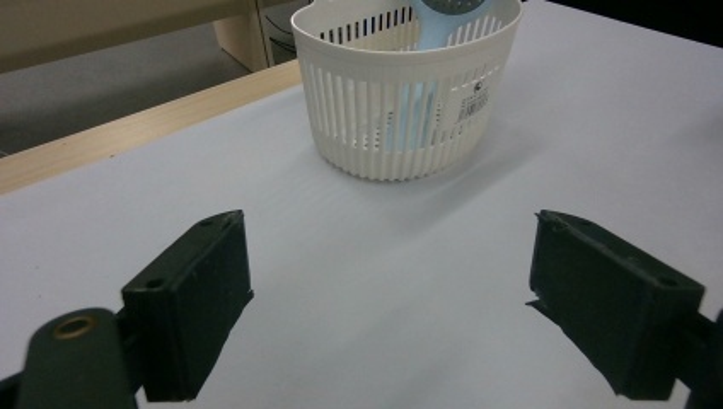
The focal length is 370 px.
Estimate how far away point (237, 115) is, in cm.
35.0
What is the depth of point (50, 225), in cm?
25.6
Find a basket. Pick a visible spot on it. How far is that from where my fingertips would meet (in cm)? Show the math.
Where the fingertips would meet: pixel (393, 229), depth ≈ 11.4 cm
Basket: pixel (410, 103), depth ≈ 22.1 cm
Ahead = object depth − fingertip depth = 22.1 − 11.4 = 10.7 cm
Right of the fingertips ≈ 1.9 cm
Down from the fingertips ≈ -6.8 cm
Straight-line distance = √(ahead² + right² + down²) = √(10.7² + 1.9² + (-6.8)²) = 12.8 cm
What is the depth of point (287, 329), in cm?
20.2
